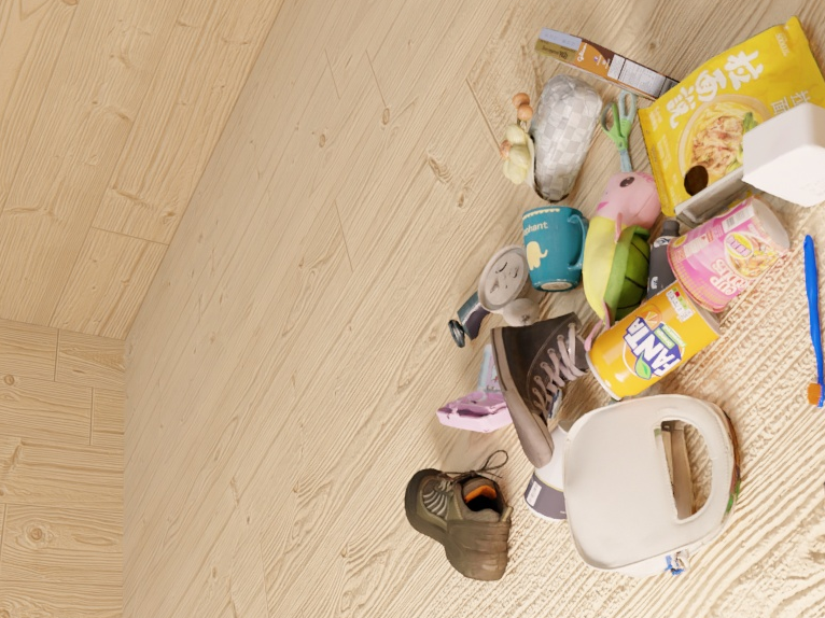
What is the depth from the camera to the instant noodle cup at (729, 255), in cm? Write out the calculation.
Opposite edges: (683, 287), (779, 219)
True span parallel to the image plane ≈ 12.8 cm
Apparent span = √((779 − 683)² + (287 − 219)²) = 118 px
Focal length ≈ 990 px
Distance = focal length × true span / apparent span = 990 × 12.8 / 118 = 107.4 cm
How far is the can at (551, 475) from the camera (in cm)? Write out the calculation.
Opposite edges: (558, 425), (557, 520)
True span parallel to the image plane ≈ 11.9 cm
Apparent span = √((558 − 557)² + (520 − 425)²) = 95 px
Distance = focal length × true span / apparent span = 990 × 11.9 / 95 = 124.0 cm
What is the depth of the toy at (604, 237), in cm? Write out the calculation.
Opposite edges: (648, 174), (588, 304)
True span parallel to the image plane ≈ 17.7 cm
Apparent span = √((648 − 588)² + (304 − 174)²) = 143 px
Distance = focal length × true span / apparent span = 990 × 17.7 / 143 = 122.5 cm
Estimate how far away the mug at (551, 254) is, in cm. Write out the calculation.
Opposite edges: (554, 205), (554, 292)
True span parallel to the image plane ≈ 11.8 cm
Apparent span = 292 − 205 = 87 px
Distance = focal length × true span / apparent span = 990 × 11.8 / 87 = 134.3 cm
